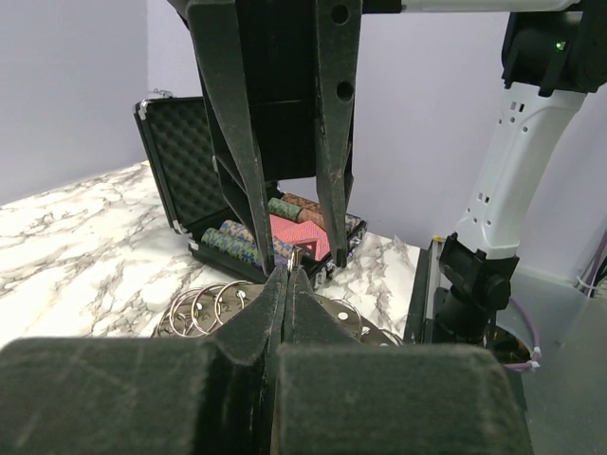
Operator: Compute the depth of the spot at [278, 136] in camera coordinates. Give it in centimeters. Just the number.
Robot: 20.3
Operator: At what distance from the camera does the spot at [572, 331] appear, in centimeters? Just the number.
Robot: 58.6
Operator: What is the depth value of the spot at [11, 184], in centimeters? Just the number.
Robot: 66.3
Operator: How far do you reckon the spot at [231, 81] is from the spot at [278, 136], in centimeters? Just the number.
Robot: 4.6
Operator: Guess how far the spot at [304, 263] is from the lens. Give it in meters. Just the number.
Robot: 0.596
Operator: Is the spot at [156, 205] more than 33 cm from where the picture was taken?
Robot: yes
